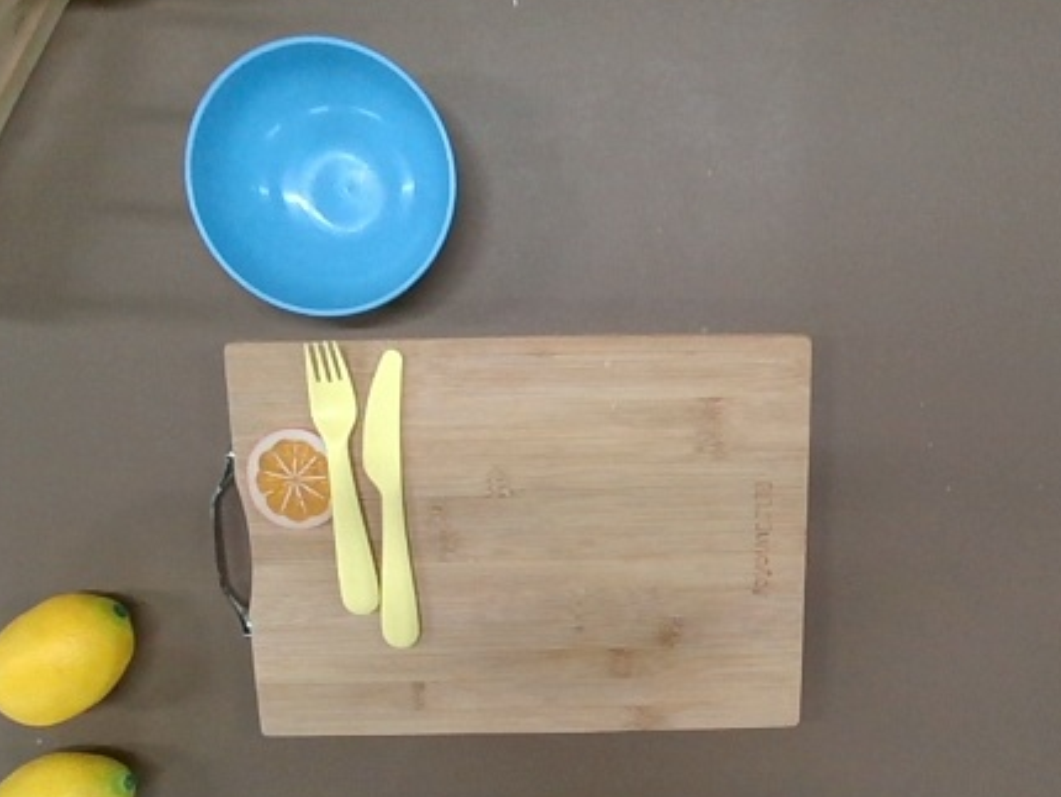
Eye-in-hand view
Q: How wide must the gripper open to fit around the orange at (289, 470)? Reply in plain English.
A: It's about 4.5cm across.
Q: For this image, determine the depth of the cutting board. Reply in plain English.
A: Roughly 55.2cm from the viewpoint.
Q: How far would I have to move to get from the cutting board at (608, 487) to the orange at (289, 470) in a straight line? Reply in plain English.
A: Estimated: 18.1cm.
